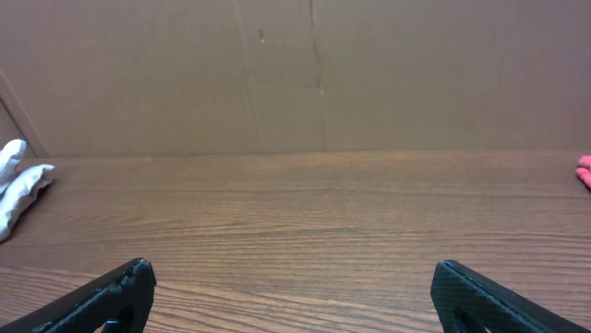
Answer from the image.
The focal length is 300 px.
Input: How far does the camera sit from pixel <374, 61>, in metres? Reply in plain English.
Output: The camera sees pixel <374, 61> at a depth of 0.538 metres.
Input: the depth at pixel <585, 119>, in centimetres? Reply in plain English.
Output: The range from the camera to pixel <585, 119> is 50.2 centimetres.
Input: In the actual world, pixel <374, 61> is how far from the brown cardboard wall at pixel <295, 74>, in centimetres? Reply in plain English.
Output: The Euclidean distance from pixel <374, 61> to the brown cardboard wall at pixel <295, 74> measures 14.8 centimetres.
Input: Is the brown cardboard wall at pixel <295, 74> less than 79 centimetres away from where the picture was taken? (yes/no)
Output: Yes
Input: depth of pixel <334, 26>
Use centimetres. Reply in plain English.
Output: The distance from the camera to pixel <334, 26> is 52.6 centimetres.
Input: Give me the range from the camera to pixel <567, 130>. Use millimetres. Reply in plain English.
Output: The range from the camera to pixel <567, 130> is 516 millimetres.
